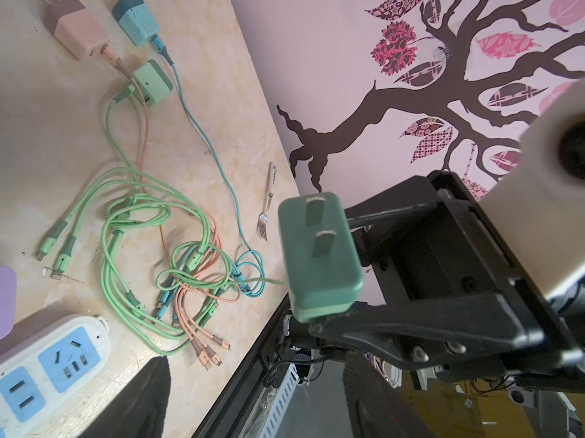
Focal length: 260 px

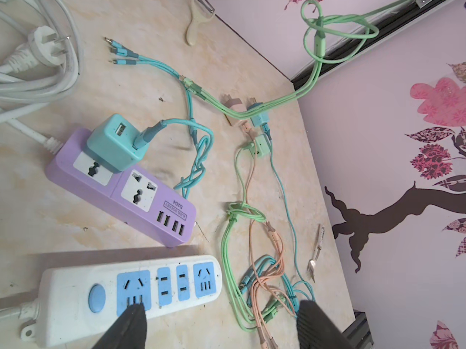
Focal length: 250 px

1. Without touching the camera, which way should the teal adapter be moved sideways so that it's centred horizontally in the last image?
right
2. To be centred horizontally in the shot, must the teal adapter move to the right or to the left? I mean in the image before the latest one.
right
